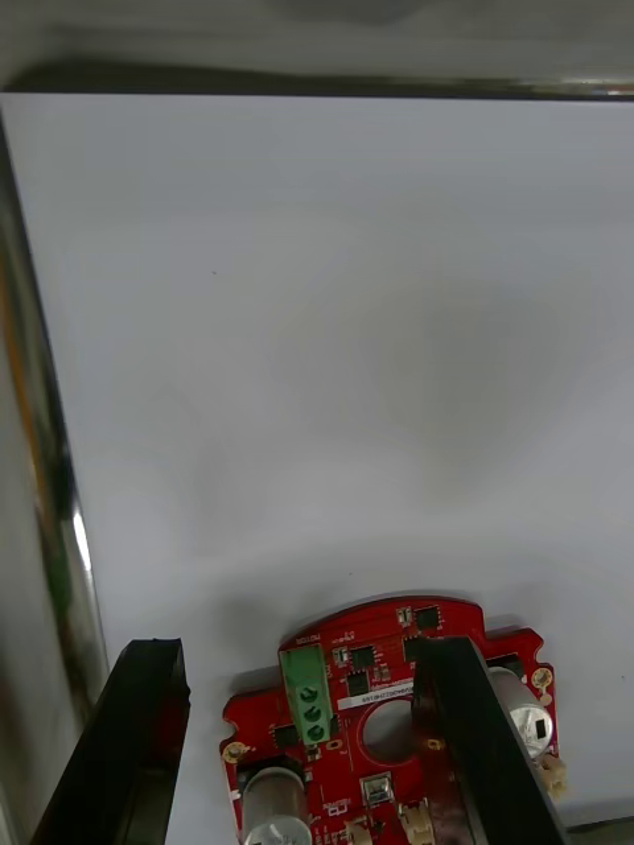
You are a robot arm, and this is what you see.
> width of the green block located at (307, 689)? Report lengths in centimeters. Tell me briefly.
Somewhere near 1.0 cm.
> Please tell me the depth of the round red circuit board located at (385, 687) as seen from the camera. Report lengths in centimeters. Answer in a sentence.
It's about 13.3 cm away.
